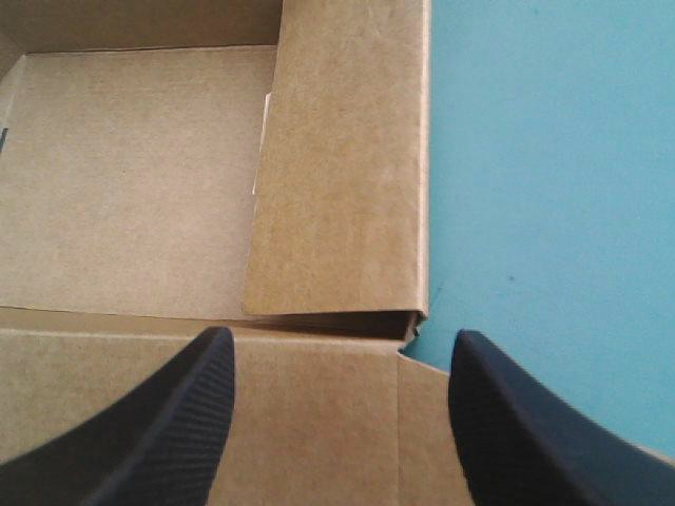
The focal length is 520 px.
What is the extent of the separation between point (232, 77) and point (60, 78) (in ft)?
0.402

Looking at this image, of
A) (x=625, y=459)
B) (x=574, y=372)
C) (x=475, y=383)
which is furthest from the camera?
(x=574, y=372)

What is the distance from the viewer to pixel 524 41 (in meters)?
0.320

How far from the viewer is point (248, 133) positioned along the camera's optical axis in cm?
32.6

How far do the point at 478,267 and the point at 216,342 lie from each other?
0.650ft

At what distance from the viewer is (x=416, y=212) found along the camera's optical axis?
7.50 inches

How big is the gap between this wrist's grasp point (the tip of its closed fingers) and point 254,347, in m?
0.075

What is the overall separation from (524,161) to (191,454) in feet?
0.834

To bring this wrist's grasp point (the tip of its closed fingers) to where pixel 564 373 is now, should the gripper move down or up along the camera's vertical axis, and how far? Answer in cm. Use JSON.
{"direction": "down", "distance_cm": 3.9}

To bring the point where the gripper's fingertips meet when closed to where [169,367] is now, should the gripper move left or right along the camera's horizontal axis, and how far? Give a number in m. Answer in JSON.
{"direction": "left", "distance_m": 0.032}

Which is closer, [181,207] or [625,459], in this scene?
[625,459]

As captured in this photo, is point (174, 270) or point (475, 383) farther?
point (174, 270)

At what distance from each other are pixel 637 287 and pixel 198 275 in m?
0.233

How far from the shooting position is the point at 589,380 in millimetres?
254

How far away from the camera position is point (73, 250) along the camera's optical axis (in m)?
0.317

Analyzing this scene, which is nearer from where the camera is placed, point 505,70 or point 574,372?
point 574,372

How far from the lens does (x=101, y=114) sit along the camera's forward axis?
0.347 meters

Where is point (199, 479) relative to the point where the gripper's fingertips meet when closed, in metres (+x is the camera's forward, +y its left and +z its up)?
(-0.025, 0.027, -0.015)

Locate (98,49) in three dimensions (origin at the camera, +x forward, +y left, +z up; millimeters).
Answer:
(365, 165, 125)

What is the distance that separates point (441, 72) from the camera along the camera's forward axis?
32.1 cm

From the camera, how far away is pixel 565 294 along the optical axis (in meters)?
0.268

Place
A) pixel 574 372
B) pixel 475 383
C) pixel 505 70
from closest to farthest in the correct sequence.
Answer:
pixel 475 383
pixel 574 372
pixel 505 70

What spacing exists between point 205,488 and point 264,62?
28.9cm

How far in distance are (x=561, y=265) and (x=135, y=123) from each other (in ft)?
0.891

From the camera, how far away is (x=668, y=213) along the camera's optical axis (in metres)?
0.275

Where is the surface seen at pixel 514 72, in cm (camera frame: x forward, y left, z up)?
(31.5, -10.7, 9.4)

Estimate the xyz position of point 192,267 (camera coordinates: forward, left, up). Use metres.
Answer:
(0.302, 0.083, -0.022)
